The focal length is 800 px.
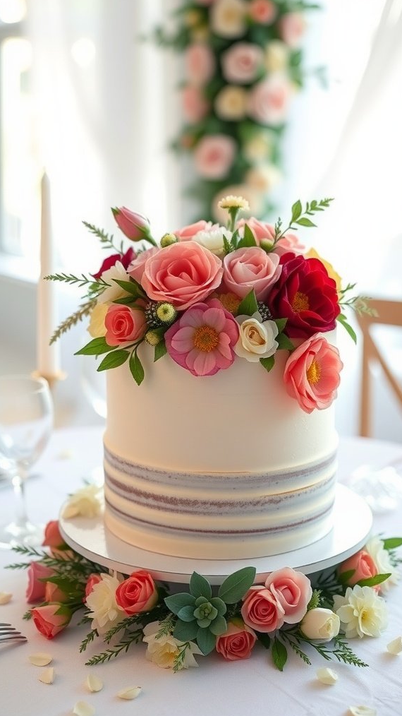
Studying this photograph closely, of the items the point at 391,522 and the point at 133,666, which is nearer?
the point at 133,666

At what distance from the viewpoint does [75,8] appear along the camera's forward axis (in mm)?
3474

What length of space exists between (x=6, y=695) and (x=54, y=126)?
10.6 ft

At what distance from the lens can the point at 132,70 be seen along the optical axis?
3342 millimetres

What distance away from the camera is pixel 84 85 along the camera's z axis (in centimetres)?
349

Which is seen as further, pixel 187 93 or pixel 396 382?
pixel 187 93

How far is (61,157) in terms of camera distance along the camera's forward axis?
145 inches

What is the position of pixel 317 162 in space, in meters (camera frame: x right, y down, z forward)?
(0.39, -0.65, 2.67)

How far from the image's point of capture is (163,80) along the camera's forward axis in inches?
127

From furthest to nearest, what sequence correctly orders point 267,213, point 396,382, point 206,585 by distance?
1. point 267,213
2. point 396,382
3. point 206,585

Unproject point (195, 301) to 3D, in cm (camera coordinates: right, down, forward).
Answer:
(-1, -6, 85)

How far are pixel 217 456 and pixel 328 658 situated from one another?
0.24m

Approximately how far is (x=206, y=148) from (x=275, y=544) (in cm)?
223

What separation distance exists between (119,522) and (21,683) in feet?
0.73

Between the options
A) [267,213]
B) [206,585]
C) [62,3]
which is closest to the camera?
[206,585]

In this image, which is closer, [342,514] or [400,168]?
[342,514]

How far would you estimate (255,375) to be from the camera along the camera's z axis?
88 centimetres

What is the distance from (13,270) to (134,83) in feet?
4.01

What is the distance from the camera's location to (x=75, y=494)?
42.6 inches

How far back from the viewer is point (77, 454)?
4.95 feet

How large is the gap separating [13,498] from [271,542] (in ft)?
1.83

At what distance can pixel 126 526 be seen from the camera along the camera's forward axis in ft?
3.14

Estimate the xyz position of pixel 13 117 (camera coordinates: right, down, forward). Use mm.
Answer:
(-989, -1268, 4206)
